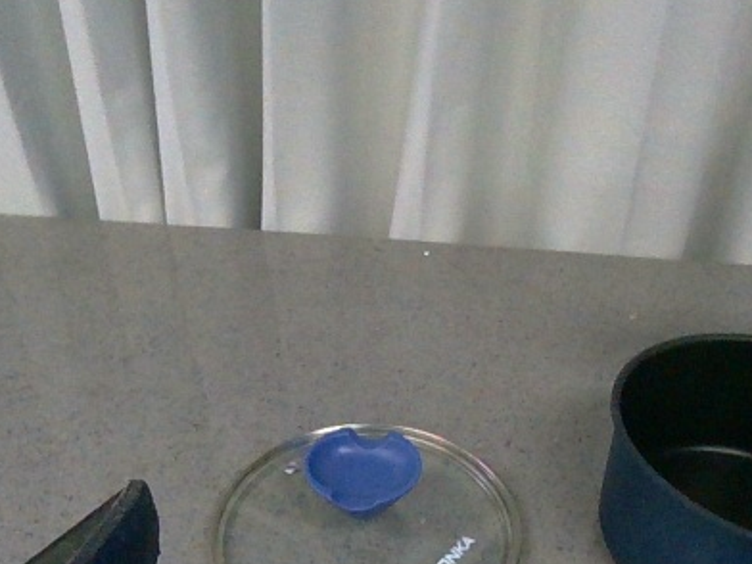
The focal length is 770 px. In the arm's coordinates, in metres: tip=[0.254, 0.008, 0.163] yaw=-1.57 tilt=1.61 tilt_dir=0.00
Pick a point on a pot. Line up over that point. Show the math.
Pot: pixel (729, 423)
Going straight down, the gripper lands: below the picture
Gap right in the picture: about 0.207 m
Gap up in the picture: about 0.312 m
Picture right, in the arm's axes = (cos(yaw), sin(yaw)) = (cos(-1.57), sin(-1.57)) = (0.001, -1.000)
Picture up, in the arm's axes = (-sin(yaw), cos(yaw)) = (1.000, 0.001)
Move = gap right * picture right + gap up * picture up = 0.207 * (0.001, -1.000) + 0.312 * (1.000, 0.001) = (0.312, -0.207) m
New position = tip + move = (0.254, 0.008) + (0.312, -0.207) = (0.566, -0.199) m
Distance to move = sqrt(0.312^2 + (-0.207)^2) = 0.374 m
Lined up before the move (within 0.02 m)? 0.374 >= 0.02, so no
